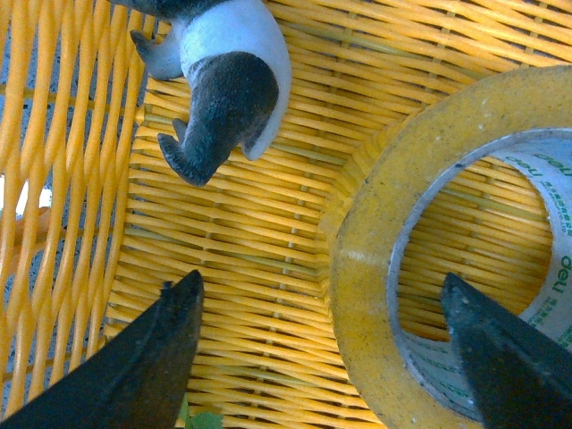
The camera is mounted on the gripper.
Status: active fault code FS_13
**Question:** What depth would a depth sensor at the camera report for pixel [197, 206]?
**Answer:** 135 mm

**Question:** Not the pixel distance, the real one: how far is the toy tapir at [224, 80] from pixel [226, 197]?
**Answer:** 50 mm

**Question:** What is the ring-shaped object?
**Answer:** A roll of tape

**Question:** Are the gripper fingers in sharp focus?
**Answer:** No, they're blurry

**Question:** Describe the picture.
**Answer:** A black and white toy animal and a roll of tape lie in a yellow woven basket, with dark gripper fingers at the bottom edge.

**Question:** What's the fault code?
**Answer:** FS_13

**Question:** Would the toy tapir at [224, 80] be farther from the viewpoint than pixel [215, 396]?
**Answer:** no

